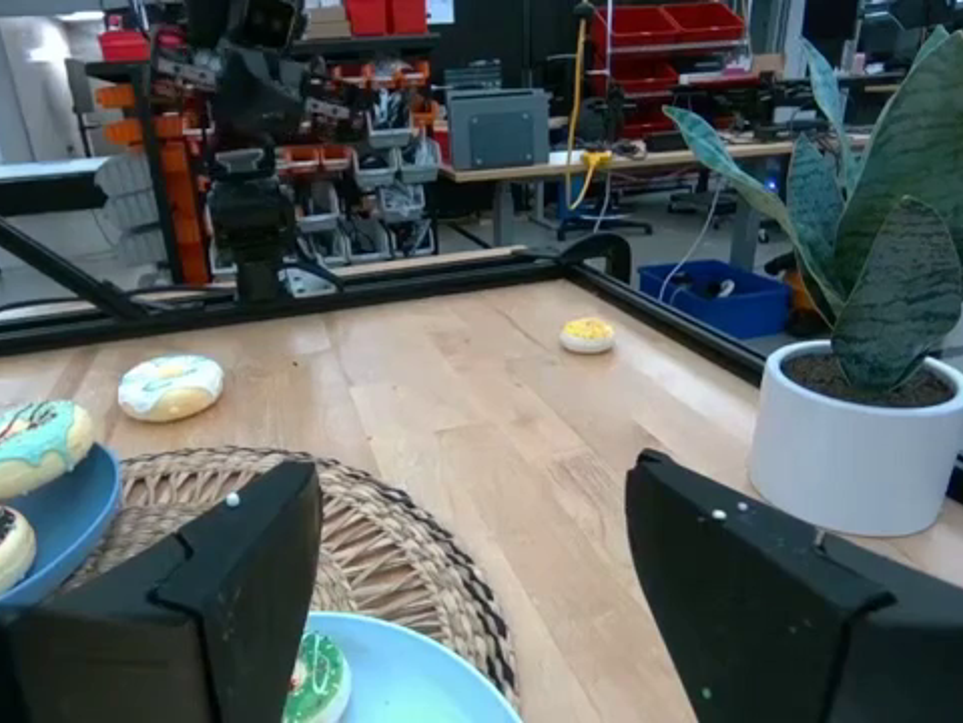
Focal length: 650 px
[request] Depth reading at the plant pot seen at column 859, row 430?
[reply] 32.0 cm
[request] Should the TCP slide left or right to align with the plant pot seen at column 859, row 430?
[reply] right
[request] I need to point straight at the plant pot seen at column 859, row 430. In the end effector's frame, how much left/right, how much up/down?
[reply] right 21.0 cm / down 8.6 cm
